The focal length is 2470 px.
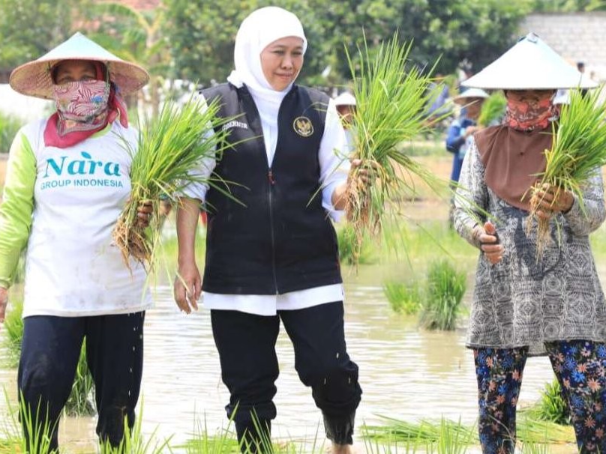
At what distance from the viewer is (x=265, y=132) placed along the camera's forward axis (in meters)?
9.19

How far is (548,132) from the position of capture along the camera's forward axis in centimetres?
914

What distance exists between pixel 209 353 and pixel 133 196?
576cm

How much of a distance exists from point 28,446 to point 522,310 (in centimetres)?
187

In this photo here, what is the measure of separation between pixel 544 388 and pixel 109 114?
12.1 ft

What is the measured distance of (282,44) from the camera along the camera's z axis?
8.99 metres

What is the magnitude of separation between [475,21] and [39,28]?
10552 mm

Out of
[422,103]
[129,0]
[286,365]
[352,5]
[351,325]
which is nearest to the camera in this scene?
[422,103]

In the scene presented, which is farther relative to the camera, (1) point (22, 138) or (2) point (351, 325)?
(2) point (351, 325)

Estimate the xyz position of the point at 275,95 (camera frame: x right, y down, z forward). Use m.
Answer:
(-0.10, -0.49, 9.18)

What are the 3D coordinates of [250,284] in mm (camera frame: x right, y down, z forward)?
(-195, 212, 9127)

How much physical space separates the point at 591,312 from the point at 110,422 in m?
1.79

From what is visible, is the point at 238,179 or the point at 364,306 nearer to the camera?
the point at 238,179

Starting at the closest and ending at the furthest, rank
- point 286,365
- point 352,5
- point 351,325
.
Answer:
point 286,365, point 351,325, point 352,5

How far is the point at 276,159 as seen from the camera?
29.9 feet

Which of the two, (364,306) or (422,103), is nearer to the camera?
(422,103)

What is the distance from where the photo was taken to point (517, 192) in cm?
916

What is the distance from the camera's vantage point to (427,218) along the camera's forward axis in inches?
1327

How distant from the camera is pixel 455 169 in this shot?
87.0 feet

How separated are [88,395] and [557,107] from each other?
103 inches

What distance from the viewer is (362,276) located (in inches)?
851

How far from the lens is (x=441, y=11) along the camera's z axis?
56.8m

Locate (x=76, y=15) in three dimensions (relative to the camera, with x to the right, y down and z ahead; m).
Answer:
(-5.52, -5.16, 60.14)
